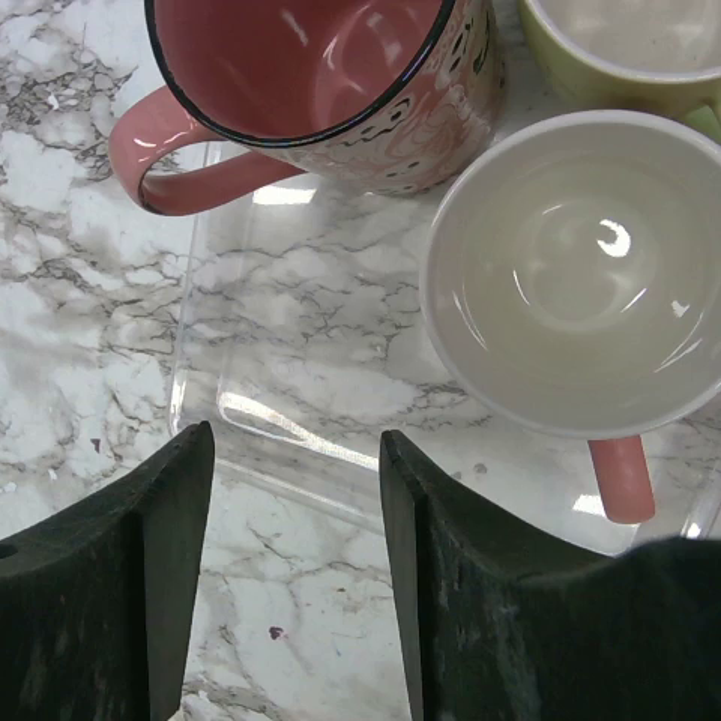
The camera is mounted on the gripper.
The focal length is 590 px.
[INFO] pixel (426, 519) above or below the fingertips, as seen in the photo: below
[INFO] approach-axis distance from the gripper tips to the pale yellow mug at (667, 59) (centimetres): 14.4
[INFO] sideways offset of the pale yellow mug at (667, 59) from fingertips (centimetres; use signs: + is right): +13.7
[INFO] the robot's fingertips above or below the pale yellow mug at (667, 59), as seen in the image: below
